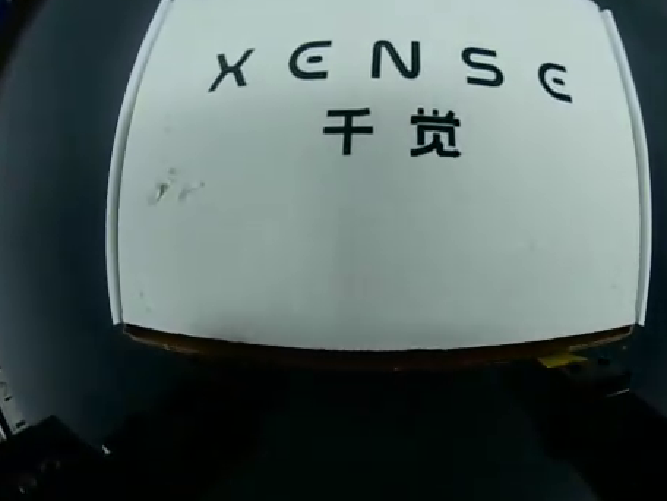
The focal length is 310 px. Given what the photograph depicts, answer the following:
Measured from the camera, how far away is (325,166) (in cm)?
8.6

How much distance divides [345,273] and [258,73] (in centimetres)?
7.1

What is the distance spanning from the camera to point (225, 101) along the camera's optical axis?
9.0 centimetres

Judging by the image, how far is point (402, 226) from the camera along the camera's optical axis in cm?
8.4

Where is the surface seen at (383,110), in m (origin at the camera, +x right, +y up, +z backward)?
(0.014, 0.041, -0.083)

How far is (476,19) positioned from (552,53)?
31mm

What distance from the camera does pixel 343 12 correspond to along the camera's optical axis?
0.084 meters

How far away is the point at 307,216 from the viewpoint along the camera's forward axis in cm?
8.8

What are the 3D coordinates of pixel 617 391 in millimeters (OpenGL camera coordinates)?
(72, -40, -48)

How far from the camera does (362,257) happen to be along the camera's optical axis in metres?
0.086

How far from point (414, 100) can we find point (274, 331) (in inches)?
3.19

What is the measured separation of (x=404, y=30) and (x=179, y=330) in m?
0.127

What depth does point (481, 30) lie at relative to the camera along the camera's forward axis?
7.7 cm

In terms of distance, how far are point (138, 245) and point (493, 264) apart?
0.397 feet

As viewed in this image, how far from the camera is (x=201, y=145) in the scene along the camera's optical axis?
9.2 cm

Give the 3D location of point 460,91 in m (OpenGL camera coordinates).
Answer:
(0.037, 0.049, -0.080)

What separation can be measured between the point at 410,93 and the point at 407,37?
2.2 cm

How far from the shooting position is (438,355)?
0.085 m
